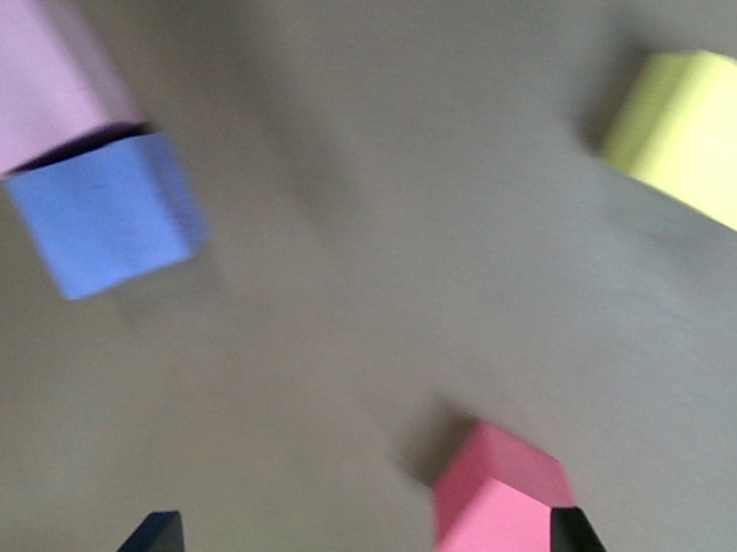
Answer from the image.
Question: What's the straight distance from pixel (589, 390) over to pixel (137, 55), in cm? Return JSON.
Answer: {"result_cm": 30.9}

Question: If you measured from the camera, how much farther would pixel (589, 390) be than pixel (716, 49), in cm? Return JSON.
Answer: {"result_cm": 6.0}

Question: What depth would a depth sensor at the camera report for pixel (547, 28), in cm? Return JSON.
Answer: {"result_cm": 30.5}

